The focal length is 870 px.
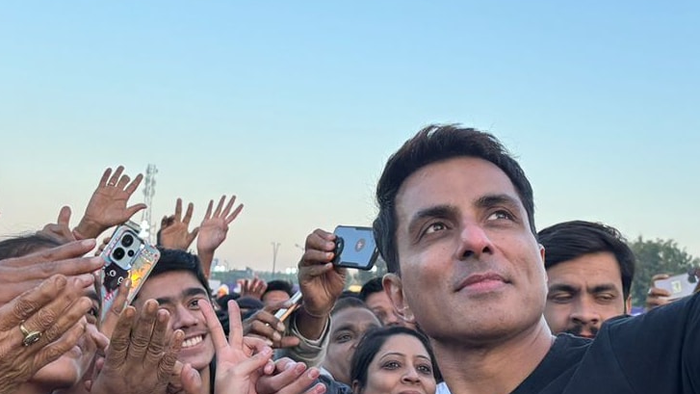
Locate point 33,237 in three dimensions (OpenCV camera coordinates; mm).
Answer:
(-1267, 161, 3544)

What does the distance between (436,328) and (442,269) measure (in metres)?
0.16

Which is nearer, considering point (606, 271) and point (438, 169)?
point (438, 169)

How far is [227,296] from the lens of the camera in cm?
902

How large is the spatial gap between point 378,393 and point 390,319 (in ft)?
9.26

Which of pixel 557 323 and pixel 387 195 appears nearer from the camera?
pixel 387 195

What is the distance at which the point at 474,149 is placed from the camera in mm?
2703

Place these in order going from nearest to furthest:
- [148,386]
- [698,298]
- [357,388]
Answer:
[698,298], [148,386], [357,388]

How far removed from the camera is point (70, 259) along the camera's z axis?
2.42 meters

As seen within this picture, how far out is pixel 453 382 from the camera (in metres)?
2.37

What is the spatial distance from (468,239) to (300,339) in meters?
2.00

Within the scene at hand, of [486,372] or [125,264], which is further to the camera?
[125,264]

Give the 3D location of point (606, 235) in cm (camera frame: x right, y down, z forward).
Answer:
(128, 19, 434)

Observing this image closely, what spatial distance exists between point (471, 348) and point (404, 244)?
1.41 feet

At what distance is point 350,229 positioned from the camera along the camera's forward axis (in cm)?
397

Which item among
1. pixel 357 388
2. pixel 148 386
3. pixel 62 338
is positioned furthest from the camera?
pixel 357 388

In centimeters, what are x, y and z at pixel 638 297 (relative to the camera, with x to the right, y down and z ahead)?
(1921, 665, 5782)

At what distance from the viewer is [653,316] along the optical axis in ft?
6.19

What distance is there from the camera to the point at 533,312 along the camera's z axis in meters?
2.32

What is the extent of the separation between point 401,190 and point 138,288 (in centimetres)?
97

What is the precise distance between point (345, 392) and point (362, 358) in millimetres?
1209

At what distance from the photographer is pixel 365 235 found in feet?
12.7

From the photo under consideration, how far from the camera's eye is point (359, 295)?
23.3ft
